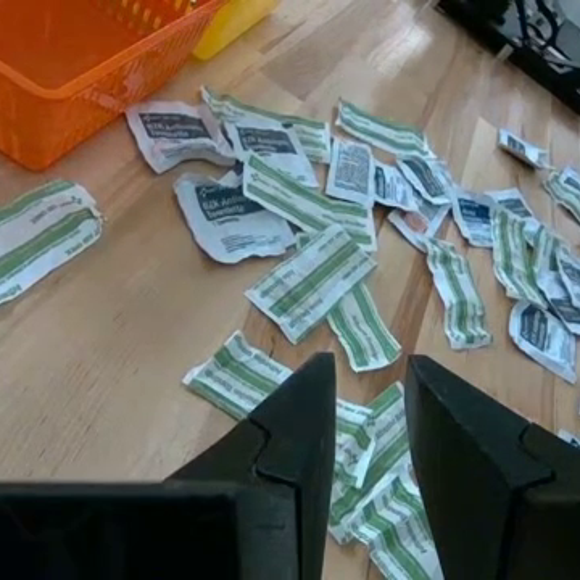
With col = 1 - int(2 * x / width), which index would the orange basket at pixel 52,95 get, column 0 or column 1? column 1
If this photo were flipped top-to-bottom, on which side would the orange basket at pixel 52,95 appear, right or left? left
